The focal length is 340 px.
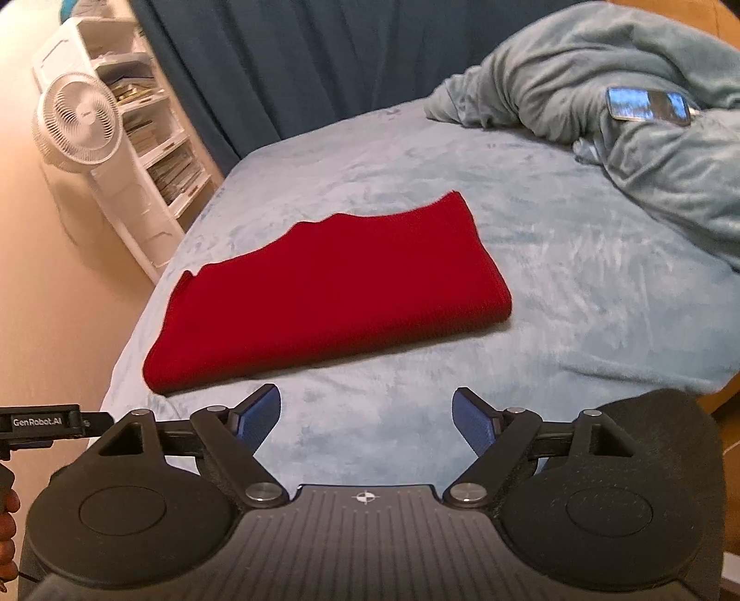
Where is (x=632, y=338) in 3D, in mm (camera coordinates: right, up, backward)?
(297, -32, -302)

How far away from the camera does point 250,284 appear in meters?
0.52

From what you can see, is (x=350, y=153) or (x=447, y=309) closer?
(x=447, y=309)

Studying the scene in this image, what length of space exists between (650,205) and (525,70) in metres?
0.44

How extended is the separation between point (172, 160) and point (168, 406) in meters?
1.27

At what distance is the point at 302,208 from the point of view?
0.78 metres

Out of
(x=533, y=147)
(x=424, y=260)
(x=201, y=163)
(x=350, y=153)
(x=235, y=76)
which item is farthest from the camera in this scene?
(x=201, y=163)

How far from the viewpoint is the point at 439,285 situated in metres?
0.40

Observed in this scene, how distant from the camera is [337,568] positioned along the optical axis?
40mm

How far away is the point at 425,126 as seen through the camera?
3.412ft

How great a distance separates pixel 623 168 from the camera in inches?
18.04

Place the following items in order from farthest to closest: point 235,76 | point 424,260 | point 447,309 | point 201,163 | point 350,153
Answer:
point 201,163 > point 235,76 > point 350,153 > point 424,260 > point 447,309

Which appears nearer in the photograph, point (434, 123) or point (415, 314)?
point (415, 314)

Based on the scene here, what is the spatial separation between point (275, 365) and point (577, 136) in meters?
0.76

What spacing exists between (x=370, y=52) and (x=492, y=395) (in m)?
1.49

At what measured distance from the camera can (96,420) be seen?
0.18 metres

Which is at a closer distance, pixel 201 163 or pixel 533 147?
pixel 533 147

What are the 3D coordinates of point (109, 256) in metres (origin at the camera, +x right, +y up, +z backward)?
(-0.985, 0.204, -1.050)

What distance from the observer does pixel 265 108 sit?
4.366ft

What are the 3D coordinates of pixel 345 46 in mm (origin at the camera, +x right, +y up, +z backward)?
(-90, 1146, -1189)

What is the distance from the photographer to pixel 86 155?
67.2cm

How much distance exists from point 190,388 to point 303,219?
446 millimetres

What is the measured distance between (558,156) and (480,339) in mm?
555
